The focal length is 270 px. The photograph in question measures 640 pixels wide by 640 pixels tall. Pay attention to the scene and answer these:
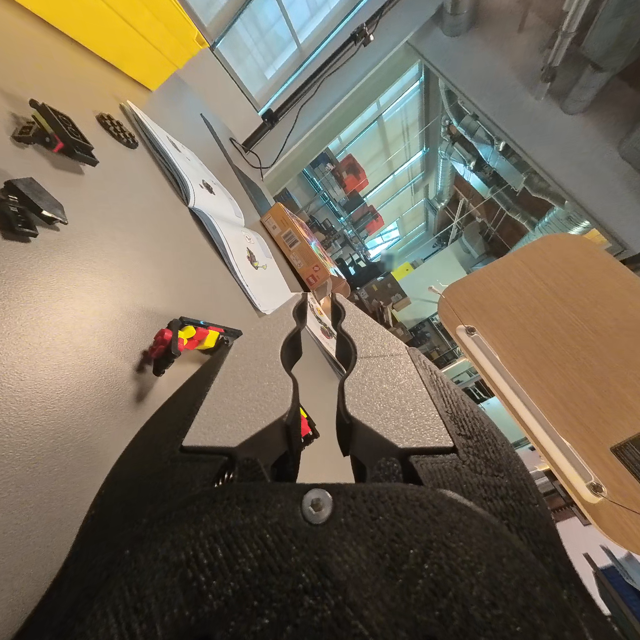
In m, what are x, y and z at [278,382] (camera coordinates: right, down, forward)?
(-0.013, 0.019, 0.082)

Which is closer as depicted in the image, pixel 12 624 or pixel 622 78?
pixel 12 624

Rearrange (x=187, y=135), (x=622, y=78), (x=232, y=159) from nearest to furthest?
(x=187, y=135) < (x=232, y=159) < (x=622, y=78)

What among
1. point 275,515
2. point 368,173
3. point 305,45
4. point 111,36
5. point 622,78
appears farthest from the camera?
point 368,173

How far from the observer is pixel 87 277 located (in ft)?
0.451

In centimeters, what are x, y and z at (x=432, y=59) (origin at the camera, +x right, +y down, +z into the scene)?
(112.6, -260.4, 268.8)

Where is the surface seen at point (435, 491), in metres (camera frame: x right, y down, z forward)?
(0.023, 0.034, 0.053)

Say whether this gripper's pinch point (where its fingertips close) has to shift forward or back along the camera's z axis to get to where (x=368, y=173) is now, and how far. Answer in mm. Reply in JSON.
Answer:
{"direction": "forward", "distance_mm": 4736}

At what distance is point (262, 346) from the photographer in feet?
0.318

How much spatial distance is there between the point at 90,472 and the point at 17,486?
0.018 metres

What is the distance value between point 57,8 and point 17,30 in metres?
0.073

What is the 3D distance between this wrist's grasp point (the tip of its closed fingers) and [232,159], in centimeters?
55.2

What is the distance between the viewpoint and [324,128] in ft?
10.415

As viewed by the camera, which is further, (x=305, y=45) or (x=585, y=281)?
(x=305, y=45)

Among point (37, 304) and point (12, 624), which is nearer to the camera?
point (12, 624)

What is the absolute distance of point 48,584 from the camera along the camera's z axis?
0.244 feet

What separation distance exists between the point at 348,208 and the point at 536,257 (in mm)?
4391

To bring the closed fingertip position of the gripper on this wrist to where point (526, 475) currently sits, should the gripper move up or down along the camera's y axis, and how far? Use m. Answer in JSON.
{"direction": "down", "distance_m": 0.047}

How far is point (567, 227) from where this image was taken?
3074 millimetres

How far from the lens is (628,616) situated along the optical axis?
4.289ft

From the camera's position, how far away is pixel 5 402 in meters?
0.088

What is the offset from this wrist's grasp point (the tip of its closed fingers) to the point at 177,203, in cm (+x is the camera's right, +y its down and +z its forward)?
(-13.8, -9.9, 10.7)

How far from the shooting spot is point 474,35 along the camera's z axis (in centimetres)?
253.0

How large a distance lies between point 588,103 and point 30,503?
341.3cm

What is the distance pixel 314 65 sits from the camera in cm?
284.0

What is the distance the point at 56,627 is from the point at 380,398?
2.80 inches

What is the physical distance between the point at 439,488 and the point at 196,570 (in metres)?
0.047
